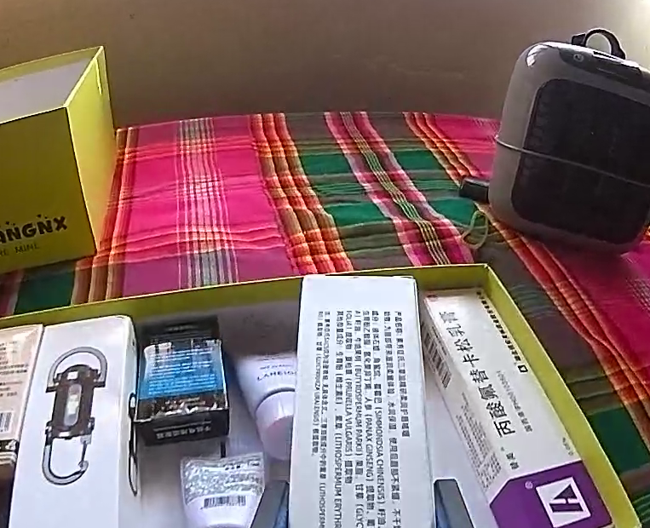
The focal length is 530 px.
true distance the grey heater at (586, 159) to point (199, 90): 40.8 centimetres
measured distance point (606, 352) to point (22, 199): 33.5 centimetres
depth reading for the grey heater at (586, 159): 29.2 centimetres
camera range to point (606, 352): 25.5 centimetres
range to point (281, 393): 19.1 centimetres
point (566, 78) depth estimate: 27.4 centimetres
point-to-point distance point (597, 57)–point (353, 158): 20.2 centimetres
